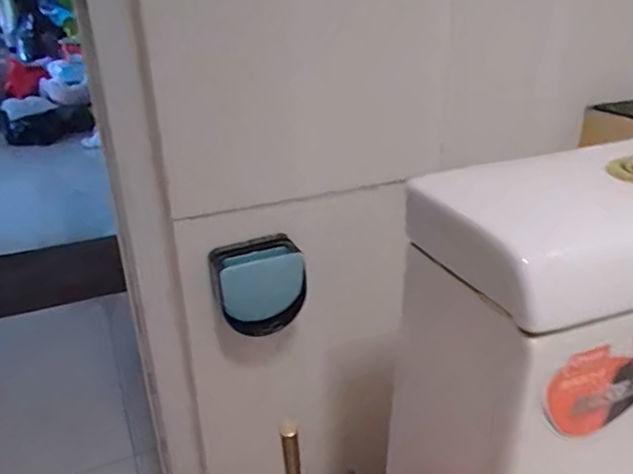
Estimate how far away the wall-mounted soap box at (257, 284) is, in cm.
54.9
